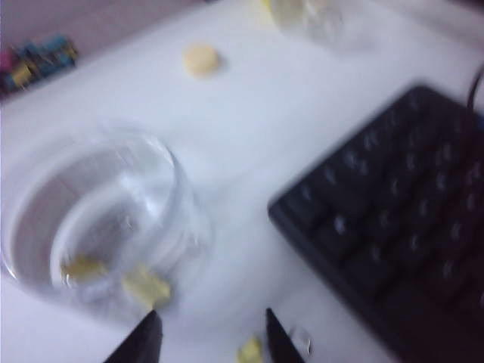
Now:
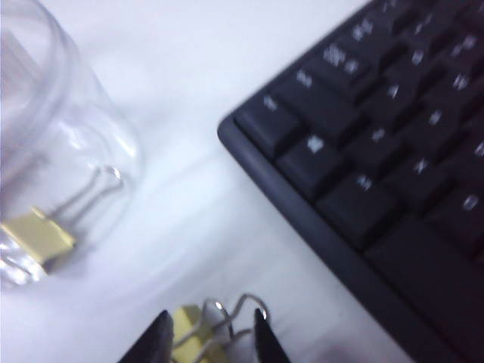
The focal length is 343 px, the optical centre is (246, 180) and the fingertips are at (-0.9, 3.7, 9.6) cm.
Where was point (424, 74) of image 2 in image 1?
[415, 178]
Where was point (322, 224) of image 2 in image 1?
[345, 282]
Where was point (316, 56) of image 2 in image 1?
[338, 160]
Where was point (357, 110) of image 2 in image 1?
[368, 202]
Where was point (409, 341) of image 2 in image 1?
out of view
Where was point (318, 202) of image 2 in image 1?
[341, 266]
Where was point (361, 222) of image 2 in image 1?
[372, 281]
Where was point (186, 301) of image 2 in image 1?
[253, 332]
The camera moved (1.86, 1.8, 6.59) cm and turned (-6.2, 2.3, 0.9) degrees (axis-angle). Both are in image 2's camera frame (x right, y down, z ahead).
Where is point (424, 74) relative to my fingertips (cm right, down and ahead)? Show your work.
Same point in image 1: (415, 178)
Lens distortion: small
With the camera's turn undone = (415, 178) rotated by (6.2, -2.3, -0.9) degrees = (399, 139)
Parallax in y = 139 - 74 = 65 px
Pixels from centre = 139 - 180 = -41 px
Depth = (focal length · move down - pixels from centre · move ahead) / parallax = (343 · 1.8 - (-41) · 6.59) / 65 = (617.4 - (-270.19)) / 65 = 887.59 / 65 = 13.7 cm
Right of the camera = (x - centre x) · depth / focal length = (424 - 246) · 13.7 / 343 = 7.1 cm
Down from the camera = (y - centre y) · depth / focal length = (74 - 180) · 13.7 / 343 = -4.2 cm
From the fingertips = (right, down, depth) - fingertips = (7.1, -4.2, 13.7) - (-0.9, 3.7, 9.6) = (8.0, -7.9, 4.1) cm
Between the fingers? no
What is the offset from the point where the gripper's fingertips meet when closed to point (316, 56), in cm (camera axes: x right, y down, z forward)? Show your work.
Same point in image 1: (338, 160)
Lens distortion: small
With the camera's turn undone = (338, 160) rotated by (6.2, -2.3, -0.9) degrees = (324, 121)
Parallax in y = 121 - 56 = 65 px
Pixels from centre = 121 - 180 = -59 px
Depth = (focal length · move down - pixels from centre · move ahead) / parallax = (343 · 1.8 - (-59) · 6.59) / 65 = (617.4 - (-388.81)) / 65 = 1006.21 / 65 = 15.5 cm
Right of the camera = (x - centre x) · depth / focal length = (316 - 246) · 15.5 / 343 = 3.2 cm
Down from the camera = (y - centre y) · depth / focal length = (56 - 180) · 15.5 / 343 = -5.6 cm
From the fingertips = (right, down, depth) - fingertips = (3.2, -5.6, 15.5) - (-0.9, 3.7, 9.6) = (4.1, -9.3, 5.9) cm
Between the fingers? no
